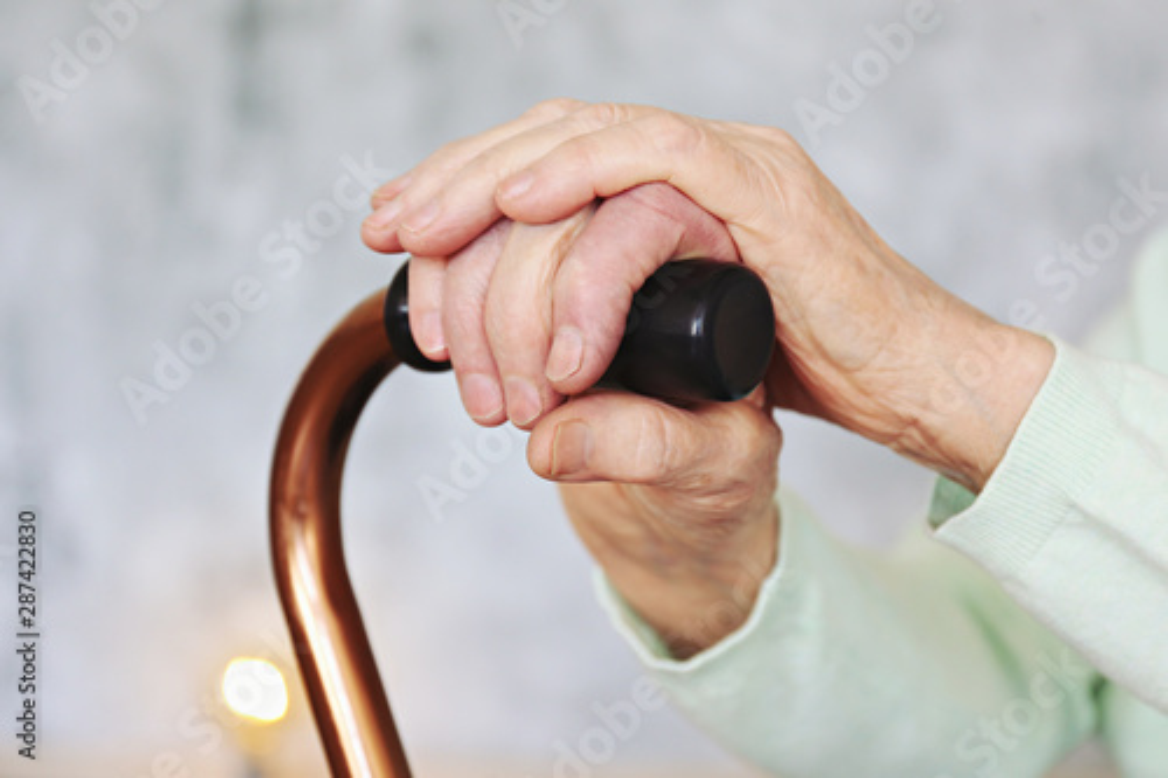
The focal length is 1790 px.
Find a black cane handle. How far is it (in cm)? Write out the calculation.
Position in the image: (662, 335)
Endpoints: (386, 330), (774, 335)
Size in pixels = sqrt((774 - 386)**2 + (335 - 330)**2) = 388 px
Actual size ~ 10.5 cm
Distance from the camera = focal length * actual size / size in pixels = 1790 * 10.5 / 388 = 48.4 cm
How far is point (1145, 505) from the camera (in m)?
0.588
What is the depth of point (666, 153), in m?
0.537
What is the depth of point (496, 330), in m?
0.528
